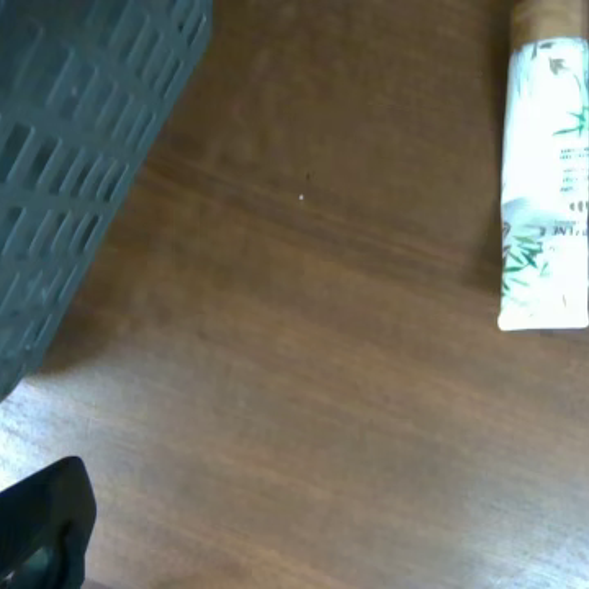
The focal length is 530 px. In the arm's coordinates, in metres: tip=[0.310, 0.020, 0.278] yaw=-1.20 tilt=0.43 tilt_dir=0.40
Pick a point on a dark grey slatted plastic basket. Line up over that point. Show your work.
Dark grey slatted plastic basket: at (5, 97)
Spot straight below the gripper: (364, 331)
Error right in the image ≈ -0.135 m
Error up in the image ≈ 0.105 m
Image right, in the arm's axes = (cos(yaw), sin(yaw)) = (cos(-1.20), sin(-1.20)) = (0.362, -0.932)
Image up, in the arm's axes = (-sin(yaw), cos(yaw)) = (0.932, 0.362)
Move = error right * image right + error up * image up = -0.135 * (0.362, -0.932) + 0.105 * (0.932, 0.362) = (0.049, 0.164) m
New position = tip + move = (0.310, 0.020) + (0.049, 0.164) = (0.359, 0.184) m
Length of the move = sqrt(0.049^2 + 0.164^2) = 0.171 m
Lined up before the move (within 0.02 m)? 0.171 >= 0.02, so no
